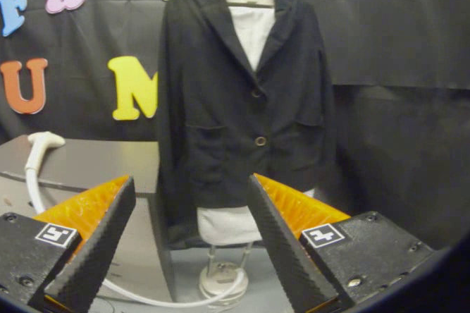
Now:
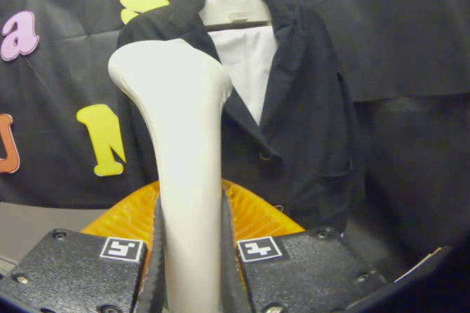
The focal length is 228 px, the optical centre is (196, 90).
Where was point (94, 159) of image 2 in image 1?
[115, 104]
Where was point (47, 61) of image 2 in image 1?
[89, 17]
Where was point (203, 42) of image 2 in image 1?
[225, 12]
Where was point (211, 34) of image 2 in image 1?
[230, 8]
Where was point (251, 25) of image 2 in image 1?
[259, 6]
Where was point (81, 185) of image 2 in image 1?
[97, 127]
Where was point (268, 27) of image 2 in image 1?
[271, 9]
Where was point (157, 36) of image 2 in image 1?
[195, 4]
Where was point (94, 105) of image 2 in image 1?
[124, 56]
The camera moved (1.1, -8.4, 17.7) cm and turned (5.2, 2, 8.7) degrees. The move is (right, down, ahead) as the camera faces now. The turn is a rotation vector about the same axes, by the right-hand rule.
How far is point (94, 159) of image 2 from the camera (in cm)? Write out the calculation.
Same point in image 1: (115, 104)
Lens distortion: too large to triangulate
Depth by eye ≈ 74.9 cm
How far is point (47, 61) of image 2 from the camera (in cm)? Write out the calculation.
Same point in image 1: (89, 17)
Lens distortion: too large to triangulate
Depth by eye ≈ 72.2 cm
